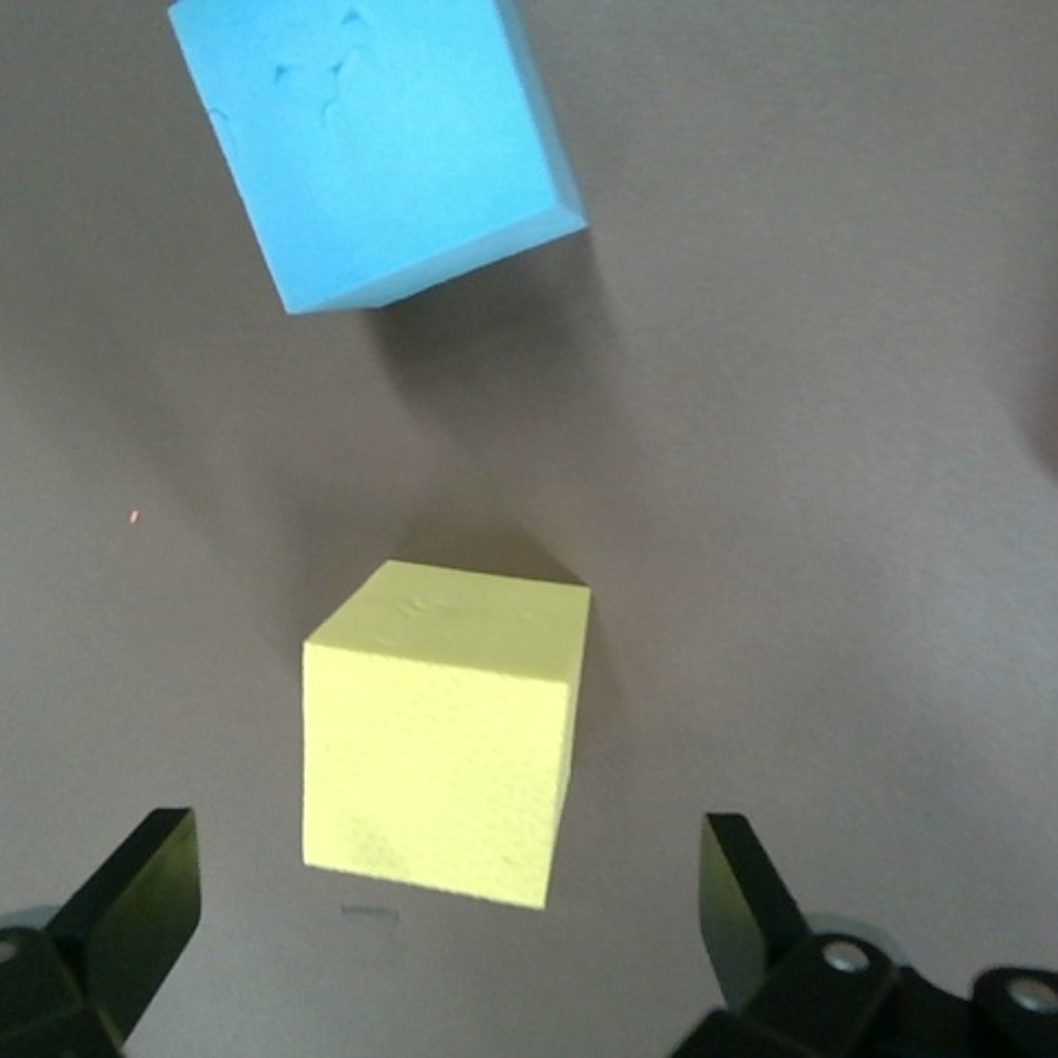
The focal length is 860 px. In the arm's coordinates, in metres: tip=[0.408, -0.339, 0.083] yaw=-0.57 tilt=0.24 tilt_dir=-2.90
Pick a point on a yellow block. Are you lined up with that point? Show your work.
Yellow block: at (441, 728)
Where the gripper would land: (476, 786)
Gap right in the image: about -0.008 m
Gap up in the image: about 0.014 m
Image right, in the arm's axes = (cos(yaw), sin(yaw)) = (cos(-0.57), sin(-0.57)) = (0.842, -0.540)
Image up, in the arm's axes = (-sin(yaw), cos(yaw)) = (0.540, 0.842)
Move = gap right * image right + gap up * image up = -0.008 * (0.842, -0.540) + 0.014 * (0.540, 0.842) = (0.001, 0.016) m
Target = tip + move = (0.408, -0.339) + (0.001, 0.016) = (0.409, -0.323) m
Length of the move = sqrt(0.001^2 + 0.016^2) = 0.016 m
Lined up (within 0.02 m)? 0.016 < 0.02, so yes
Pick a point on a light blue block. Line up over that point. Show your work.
Light blue block: at (375, 142)
Where the gripper would land: (476, 786)
Gap right in the image: about -0.017 m
Gap up in the image: about 0.134 m
Image right, in the arm's axes = (cos(yaw), sin(yaw)) = (cos(-0.57), sin(-0.57)) = (0.842, -0.540)
Image up, in the arm's axes = (-sin(yaw), cos(yaw)) = (0.540, 0.842)
Move = gap right * image right + gap up * image up = -0.017 * (0.842, -0.540) + 0.134 * (0.540, 0.842) = (0.058, 0.122) m
Target = tip + move = (0.408, -0.339) + (0.058, 0.122) = (0.466, -0.217) m
Length of the move = sqrt(0.058^2 + 0.122^2) = 0.135 m
Lined up already (within 0.02 m)? 0.135 >= 0.02, so no
